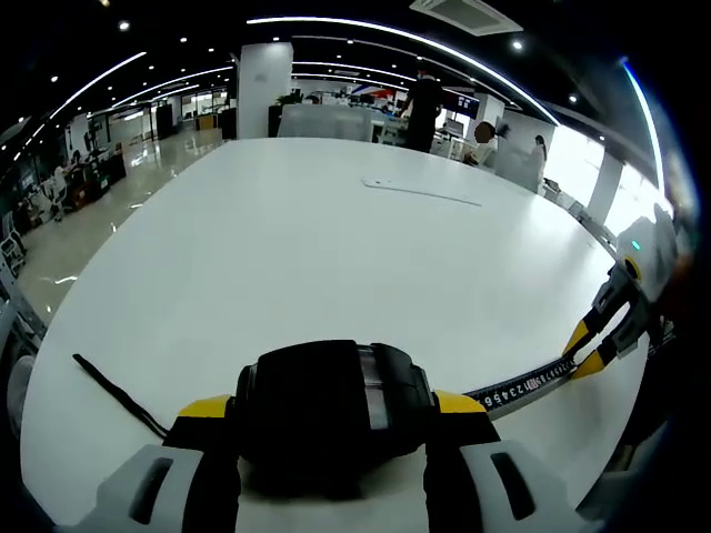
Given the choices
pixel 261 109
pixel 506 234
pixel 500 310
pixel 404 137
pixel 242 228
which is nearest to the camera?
pixel 500 310

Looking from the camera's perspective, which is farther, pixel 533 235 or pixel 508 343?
pixel 533 235

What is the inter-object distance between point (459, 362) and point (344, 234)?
197mm

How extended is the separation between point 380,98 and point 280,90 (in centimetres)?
249.0

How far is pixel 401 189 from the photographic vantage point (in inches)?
17.77

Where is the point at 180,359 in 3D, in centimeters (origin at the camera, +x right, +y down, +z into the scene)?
(-12.4, 5.9, 14.2)

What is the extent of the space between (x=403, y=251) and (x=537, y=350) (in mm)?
200

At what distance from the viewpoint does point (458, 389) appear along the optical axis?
15.3 cm

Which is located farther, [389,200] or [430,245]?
[389,200]

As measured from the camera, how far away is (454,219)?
0.382 meters

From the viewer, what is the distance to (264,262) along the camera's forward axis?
0.234m

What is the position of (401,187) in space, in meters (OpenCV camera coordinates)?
(0.127, -0.204, 0.464)

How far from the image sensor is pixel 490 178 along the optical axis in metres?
0.852

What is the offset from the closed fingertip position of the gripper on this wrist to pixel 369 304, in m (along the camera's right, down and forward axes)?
(0.020, -0.039, 0.092)

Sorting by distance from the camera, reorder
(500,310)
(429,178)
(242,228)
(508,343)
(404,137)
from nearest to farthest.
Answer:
(508,343), (500,310), (242,228), (429,178), (404,137)

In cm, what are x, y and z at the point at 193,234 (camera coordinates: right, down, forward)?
(-19.3, -6.2, 25.9)

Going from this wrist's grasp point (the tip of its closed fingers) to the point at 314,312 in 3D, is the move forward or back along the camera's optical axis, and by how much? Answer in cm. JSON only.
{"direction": "forward", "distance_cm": 7.9}

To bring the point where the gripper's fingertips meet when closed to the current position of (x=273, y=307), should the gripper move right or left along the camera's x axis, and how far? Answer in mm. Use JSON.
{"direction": "left", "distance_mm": 62}

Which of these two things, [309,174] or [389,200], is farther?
[309,174]

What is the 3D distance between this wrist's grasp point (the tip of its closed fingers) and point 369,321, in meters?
0.085

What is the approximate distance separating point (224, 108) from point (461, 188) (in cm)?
610.8

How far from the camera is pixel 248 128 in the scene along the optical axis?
4.120m

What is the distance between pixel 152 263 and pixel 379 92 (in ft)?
21.503

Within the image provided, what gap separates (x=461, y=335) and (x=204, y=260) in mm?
271

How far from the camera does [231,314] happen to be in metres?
0.181

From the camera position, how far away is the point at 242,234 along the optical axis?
0.877 feet

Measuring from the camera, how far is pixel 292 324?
0.599 ft
